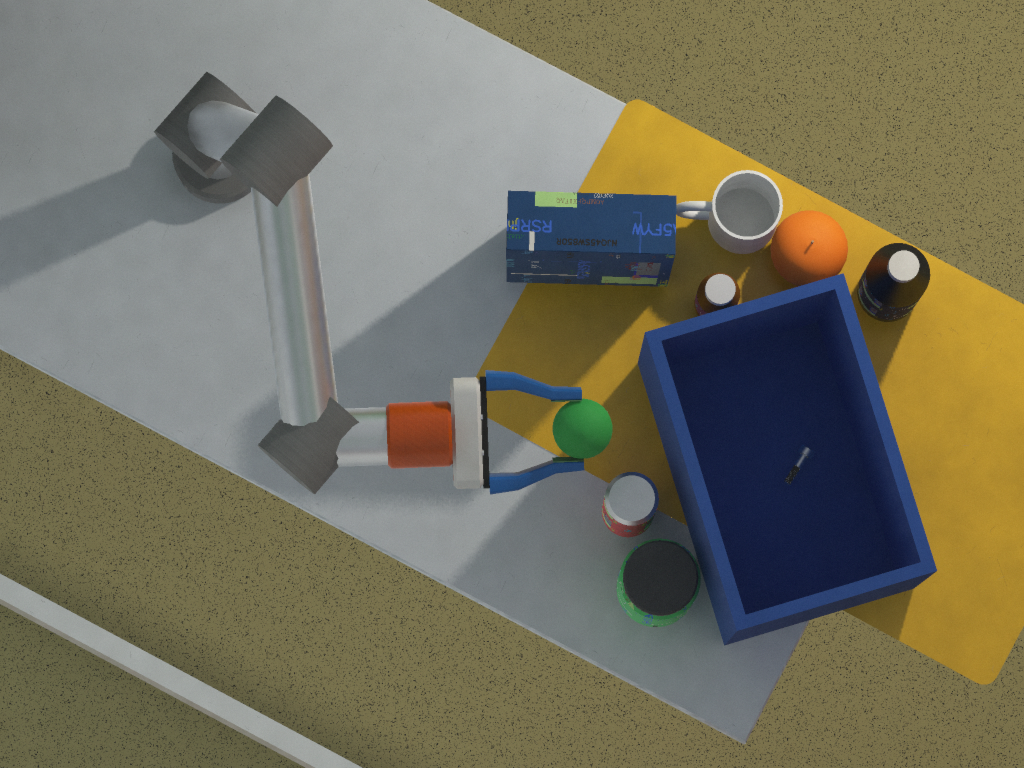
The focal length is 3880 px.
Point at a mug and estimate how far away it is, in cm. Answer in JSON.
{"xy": [739, 211], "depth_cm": 396.4}
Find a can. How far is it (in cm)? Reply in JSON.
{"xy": [630, 504], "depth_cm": 379.5}
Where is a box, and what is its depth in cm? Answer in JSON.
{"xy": [590, 238], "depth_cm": 376.1}
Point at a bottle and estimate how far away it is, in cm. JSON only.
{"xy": [716, 293], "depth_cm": 385.6}
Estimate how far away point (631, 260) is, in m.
3.80
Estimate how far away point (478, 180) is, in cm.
397.4
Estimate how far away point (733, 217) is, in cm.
396.4
